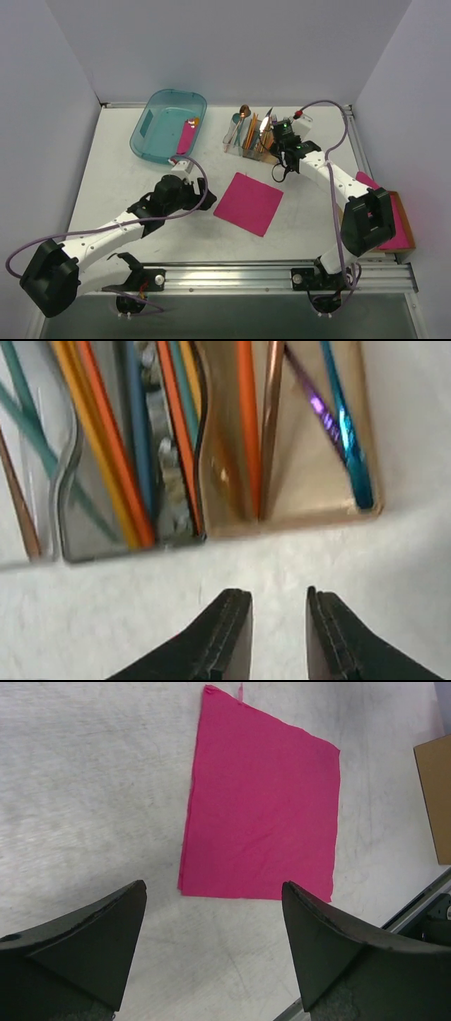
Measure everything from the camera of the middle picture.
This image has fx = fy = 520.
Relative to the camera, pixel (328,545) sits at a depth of 28 cm.
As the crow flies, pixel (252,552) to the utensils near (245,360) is 11 cm.
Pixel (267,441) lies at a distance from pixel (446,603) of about 13 cm.
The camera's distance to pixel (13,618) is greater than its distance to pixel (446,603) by 10 cm.
